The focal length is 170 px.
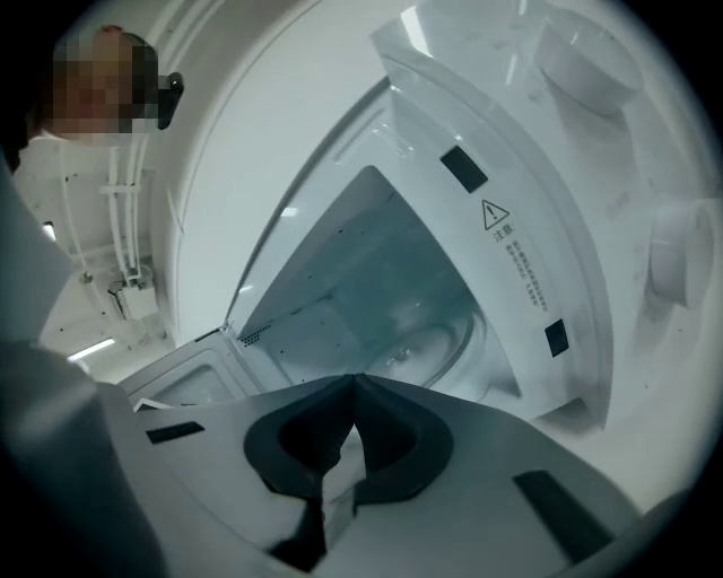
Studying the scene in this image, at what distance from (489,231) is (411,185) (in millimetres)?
44

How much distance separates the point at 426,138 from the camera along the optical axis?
0.206 feet

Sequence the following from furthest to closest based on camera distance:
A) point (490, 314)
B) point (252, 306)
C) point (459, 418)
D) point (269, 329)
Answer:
point (269, 329), point (252, 306), point (490, 314), point (459, 418)

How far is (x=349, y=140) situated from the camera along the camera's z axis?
0.079m

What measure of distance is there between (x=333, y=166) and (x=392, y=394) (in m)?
0.131

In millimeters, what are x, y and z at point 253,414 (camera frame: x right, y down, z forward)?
(-42, 50, 52)

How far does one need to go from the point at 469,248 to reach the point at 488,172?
37mm

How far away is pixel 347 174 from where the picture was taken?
0.094 meters

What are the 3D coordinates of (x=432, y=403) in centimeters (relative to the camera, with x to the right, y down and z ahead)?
(3.3, 5.1, 6.6)

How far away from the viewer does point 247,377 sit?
21.7 centimetres

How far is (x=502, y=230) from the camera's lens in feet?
0.207

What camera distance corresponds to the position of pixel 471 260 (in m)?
0.075

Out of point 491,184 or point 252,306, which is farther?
point 252,306

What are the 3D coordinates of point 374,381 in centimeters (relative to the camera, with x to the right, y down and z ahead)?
(0.8, 5.3, 9.2)

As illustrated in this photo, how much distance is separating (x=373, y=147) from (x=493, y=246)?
79 millimetres

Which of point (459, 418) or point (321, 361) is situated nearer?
point (459, 418)

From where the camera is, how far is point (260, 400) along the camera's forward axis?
65 millimetres

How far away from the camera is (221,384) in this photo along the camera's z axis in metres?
0.190

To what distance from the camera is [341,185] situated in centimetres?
10.7

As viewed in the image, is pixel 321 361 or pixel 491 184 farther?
pixel 321 361

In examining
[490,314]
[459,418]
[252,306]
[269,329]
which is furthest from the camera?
[269,329]

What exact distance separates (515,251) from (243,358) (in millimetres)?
326

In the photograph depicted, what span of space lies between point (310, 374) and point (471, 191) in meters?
0.327
